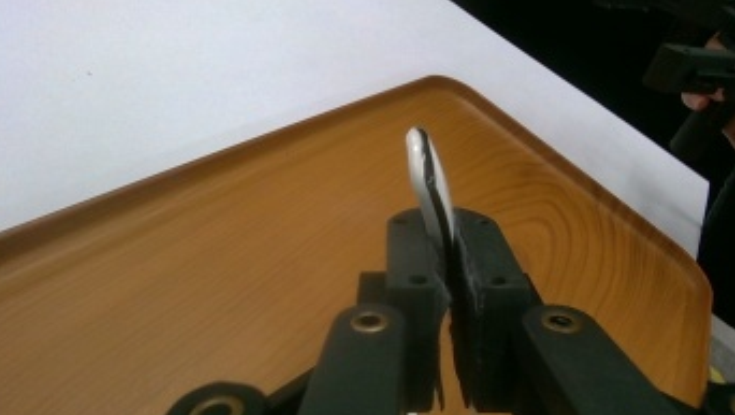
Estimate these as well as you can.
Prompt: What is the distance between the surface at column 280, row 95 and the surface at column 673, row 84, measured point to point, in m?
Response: 0.229

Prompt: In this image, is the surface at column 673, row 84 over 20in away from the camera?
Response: No

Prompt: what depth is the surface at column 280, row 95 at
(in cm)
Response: 30.6

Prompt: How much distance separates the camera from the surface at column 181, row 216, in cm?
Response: 21.1

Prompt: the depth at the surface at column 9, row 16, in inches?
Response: 10.4

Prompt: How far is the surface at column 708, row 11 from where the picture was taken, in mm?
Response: 283

